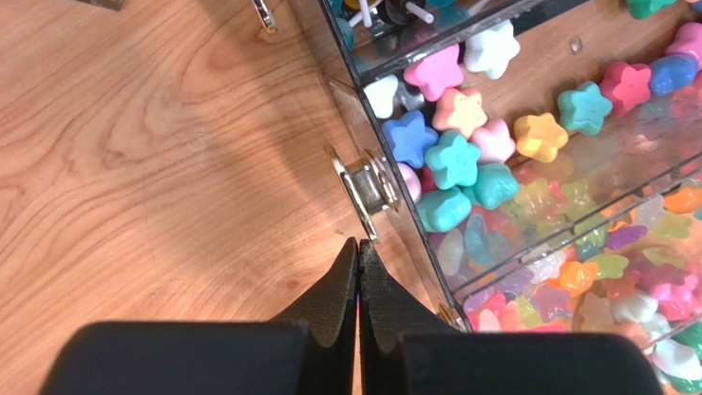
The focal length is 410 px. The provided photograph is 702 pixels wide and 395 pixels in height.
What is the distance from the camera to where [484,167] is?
175mm

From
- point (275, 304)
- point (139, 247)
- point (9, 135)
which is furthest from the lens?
point (275, 304)

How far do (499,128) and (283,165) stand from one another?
9.5 centimetres

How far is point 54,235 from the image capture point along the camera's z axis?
16.7 cm

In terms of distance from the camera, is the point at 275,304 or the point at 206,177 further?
the point at 275,304

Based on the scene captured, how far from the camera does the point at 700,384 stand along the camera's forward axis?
0.727 ft

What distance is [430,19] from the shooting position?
151 mm

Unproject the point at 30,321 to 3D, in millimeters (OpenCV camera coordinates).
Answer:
(-137, 53, 177)

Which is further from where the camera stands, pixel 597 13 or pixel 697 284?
pixel 697 284

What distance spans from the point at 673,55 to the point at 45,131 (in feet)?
0.880

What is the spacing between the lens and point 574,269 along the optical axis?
210 millimetres

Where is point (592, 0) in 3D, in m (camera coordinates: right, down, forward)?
(0.108, -0.088, 0.178)

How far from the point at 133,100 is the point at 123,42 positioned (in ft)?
0.068

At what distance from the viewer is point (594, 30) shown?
18.3cm

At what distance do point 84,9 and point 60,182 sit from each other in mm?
65

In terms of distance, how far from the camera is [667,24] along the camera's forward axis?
19.0 centimetres

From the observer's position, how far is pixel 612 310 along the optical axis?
227 millimetres

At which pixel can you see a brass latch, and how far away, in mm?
(365, 189), 143 mm
